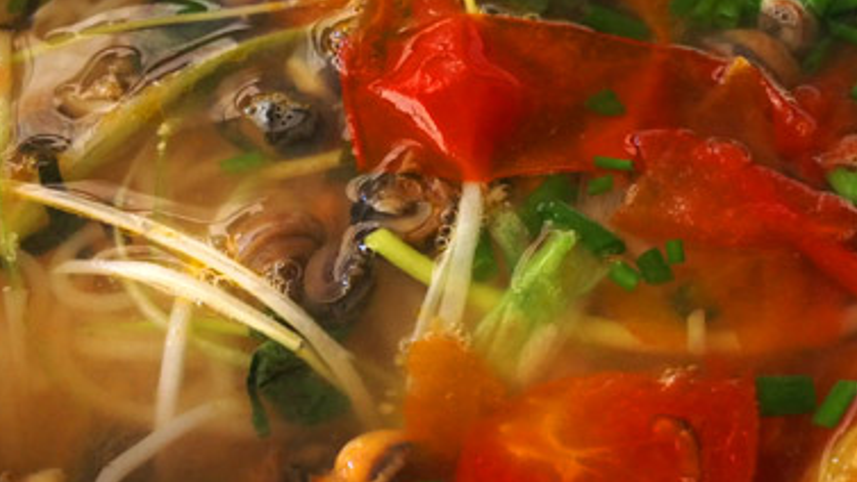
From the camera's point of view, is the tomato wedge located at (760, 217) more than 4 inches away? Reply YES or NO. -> YES
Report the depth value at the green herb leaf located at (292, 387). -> Close to 23.9 centimetres.
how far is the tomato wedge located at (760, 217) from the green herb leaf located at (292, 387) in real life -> Around 7.0 centimetres, point to point.
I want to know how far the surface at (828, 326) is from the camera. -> Somewhere near 24.2 centimetres.
